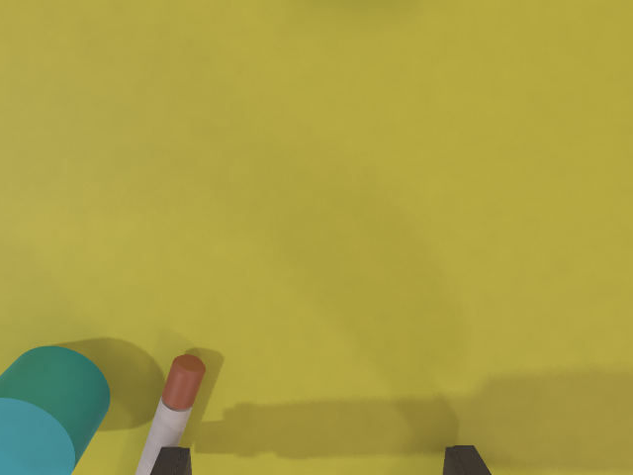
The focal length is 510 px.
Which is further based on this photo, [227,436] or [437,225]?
[227,436]

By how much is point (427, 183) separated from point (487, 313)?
0.039 m

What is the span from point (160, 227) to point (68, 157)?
28 mm

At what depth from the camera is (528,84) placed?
0.118m

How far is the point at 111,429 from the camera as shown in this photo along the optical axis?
148 millimetres

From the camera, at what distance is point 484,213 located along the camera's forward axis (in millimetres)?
127

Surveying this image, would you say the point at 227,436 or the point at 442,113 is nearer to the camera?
the point at 442,113

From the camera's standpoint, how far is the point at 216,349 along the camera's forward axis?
13.9 centimetres

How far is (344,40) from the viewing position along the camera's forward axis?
0.114m

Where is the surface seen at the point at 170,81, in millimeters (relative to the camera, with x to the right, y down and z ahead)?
(-34, -36, 116)

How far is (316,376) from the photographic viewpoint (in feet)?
0.466

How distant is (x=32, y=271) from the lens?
13.1cm

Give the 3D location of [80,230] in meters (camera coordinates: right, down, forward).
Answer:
(-0.061, -0.002, 0.127)

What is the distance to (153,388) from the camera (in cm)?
14.3

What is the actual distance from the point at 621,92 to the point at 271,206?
8.4cm

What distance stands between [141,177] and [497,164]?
0.283ft
